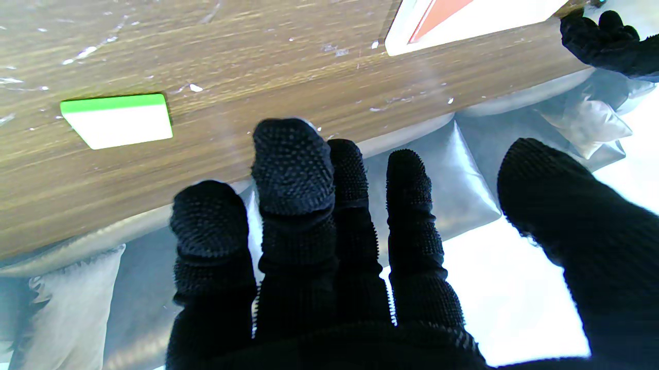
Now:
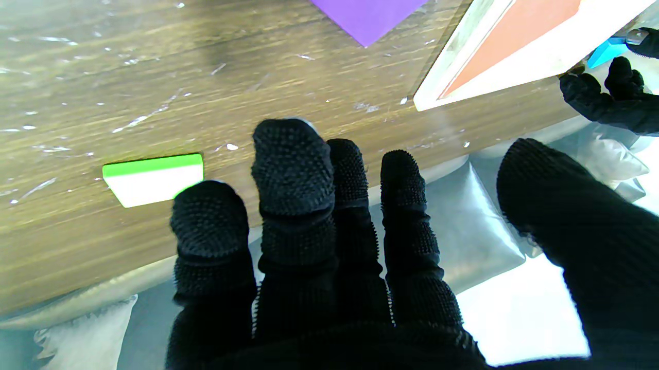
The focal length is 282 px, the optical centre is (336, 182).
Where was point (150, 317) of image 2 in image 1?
[139, 265]
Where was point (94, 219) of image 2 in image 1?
[65, 163]
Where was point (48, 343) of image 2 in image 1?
[43, 288]
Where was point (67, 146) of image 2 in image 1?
[18, 77]
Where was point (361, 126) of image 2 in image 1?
[332, 72]
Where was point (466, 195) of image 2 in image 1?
[449, 152]
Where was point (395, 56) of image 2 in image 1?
out of view
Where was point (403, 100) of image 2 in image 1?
[375, 44]
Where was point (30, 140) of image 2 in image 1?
out of view
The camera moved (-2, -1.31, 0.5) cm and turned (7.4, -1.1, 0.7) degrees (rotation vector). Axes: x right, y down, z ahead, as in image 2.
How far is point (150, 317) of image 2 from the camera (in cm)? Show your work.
Same point in image 1: (139, 265)
Lens distortion: small
With the camera's turn undone = (139, 265) rotated by (-7.4, 1.1, -0.7) degrees = (139, 307)
Disparity in x = 139 - 150 = -11 px
Pixels from centre = 139 - 336 = -197 px
Depth = (focal length * move right - pixels from centre * move ahead) / disparity = (282 * (-2) - (-197) * 0.5) / (-11) = (-564 - (-98.5)) / (-11) = -465.5 / (-11) = 42.3 cm
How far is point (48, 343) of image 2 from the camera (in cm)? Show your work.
Same point in image 1: (43, 288)
Lens distortion: too large to triangulate
Depth by eye ≈ 41.6 cm
